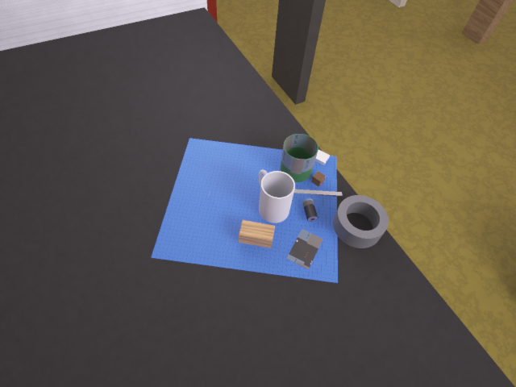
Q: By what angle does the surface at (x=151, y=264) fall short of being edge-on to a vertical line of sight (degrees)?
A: 90 degrees.
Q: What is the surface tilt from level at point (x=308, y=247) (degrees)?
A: 0 degrees.
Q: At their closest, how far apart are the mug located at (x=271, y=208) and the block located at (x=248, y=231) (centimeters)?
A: 2.8 cm.
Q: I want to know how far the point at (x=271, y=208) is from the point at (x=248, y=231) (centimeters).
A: 7.2 cm.
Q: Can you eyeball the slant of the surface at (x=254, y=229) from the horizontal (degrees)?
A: 0 degrees.
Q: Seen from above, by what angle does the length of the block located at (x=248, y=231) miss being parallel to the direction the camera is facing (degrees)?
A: 84 degrees.
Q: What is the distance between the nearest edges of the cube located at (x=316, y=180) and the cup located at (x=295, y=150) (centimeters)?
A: 1.2 cm.
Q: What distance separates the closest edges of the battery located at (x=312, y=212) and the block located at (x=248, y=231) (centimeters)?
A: 8.6 cm.
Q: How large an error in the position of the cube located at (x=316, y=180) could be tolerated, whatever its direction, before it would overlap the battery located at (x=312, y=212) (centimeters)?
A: 5.6 cm.
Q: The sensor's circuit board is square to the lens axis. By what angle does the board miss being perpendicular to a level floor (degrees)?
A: 55 degrees.
